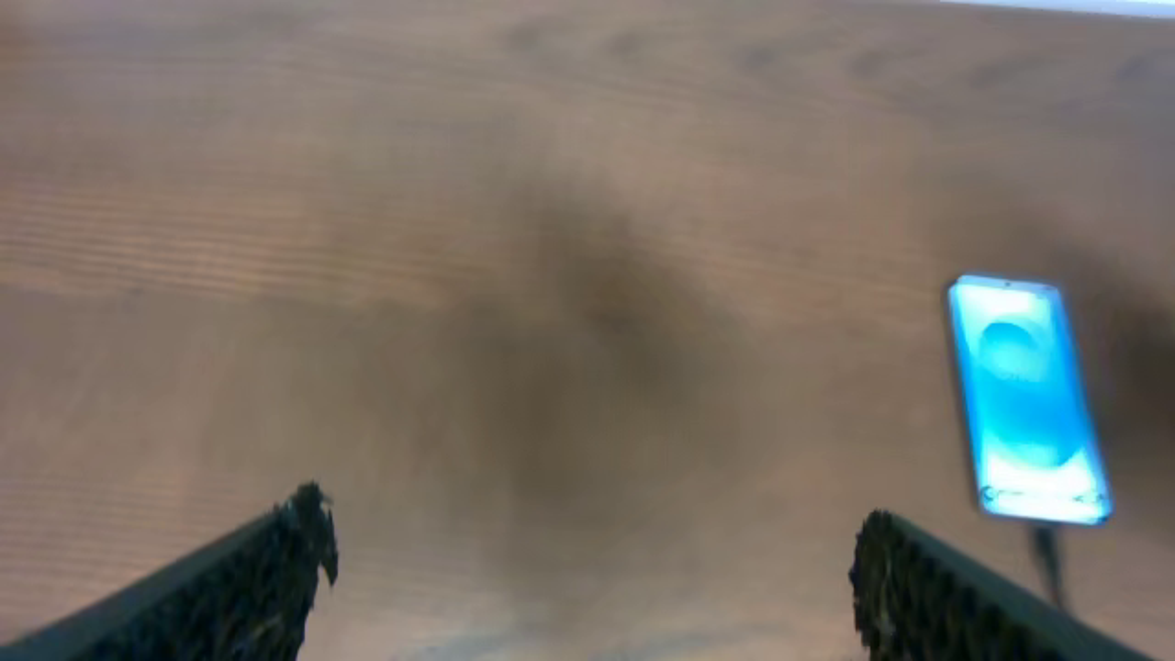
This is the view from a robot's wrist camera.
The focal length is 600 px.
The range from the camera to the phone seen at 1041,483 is 35.4 cm.
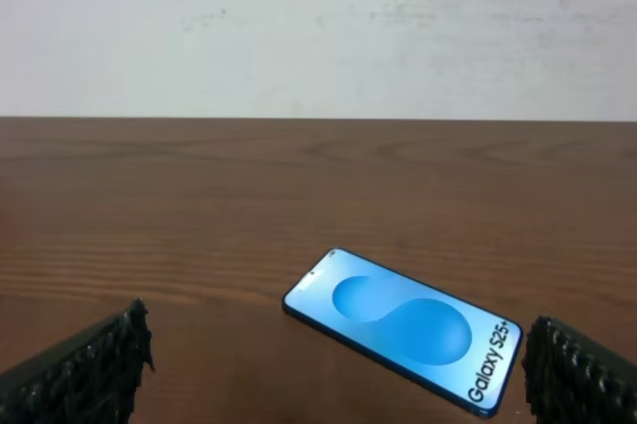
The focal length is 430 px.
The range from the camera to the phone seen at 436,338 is 28.5 cm.
